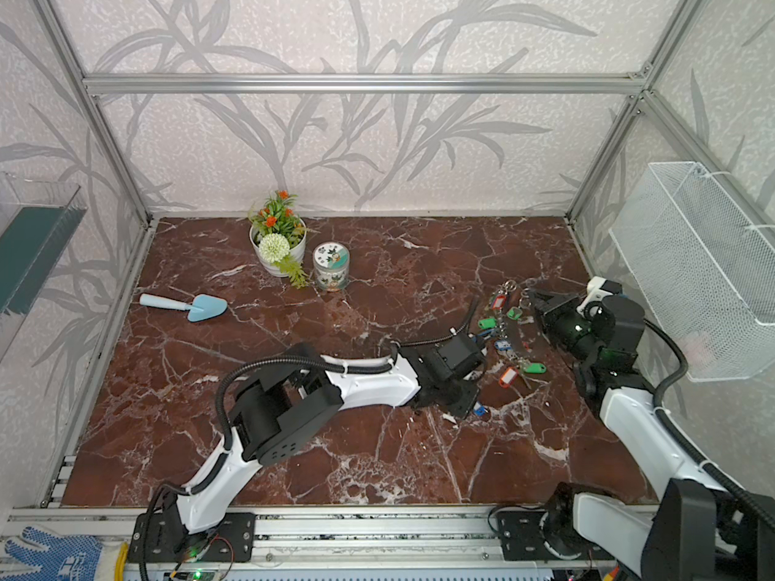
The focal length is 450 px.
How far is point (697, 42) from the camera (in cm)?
86.5
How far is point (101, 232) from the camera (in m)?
1.09
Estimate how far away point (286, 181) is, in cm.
120.9
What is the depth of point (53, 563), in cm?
72.3
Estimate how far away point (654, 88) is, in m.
0.96
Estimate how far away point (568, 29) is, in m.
0.92
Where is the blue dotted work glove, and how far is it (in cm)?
(70, 575), 70.5 cm
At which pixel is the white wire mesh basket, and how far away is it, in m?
(729, 300), 0.641 m
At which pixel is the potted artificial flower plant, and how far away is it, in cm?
(278, 230), 100.6 cm
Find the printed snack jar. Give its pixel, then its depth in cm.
(331, 259), 103.4 cm
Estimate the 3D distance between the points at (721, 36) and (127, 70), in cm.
114.7
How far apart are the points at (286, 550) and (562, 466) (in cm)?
51.4
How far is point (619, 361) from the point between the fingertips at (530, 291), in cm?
22.4
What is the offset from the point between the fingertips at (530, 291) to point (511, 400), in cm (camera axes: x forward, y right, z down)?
5.4, -1.6, 22.5
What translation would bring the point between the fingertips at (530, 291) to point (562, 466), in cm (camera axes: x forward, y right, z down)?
-3.0, 4.7, 32.0
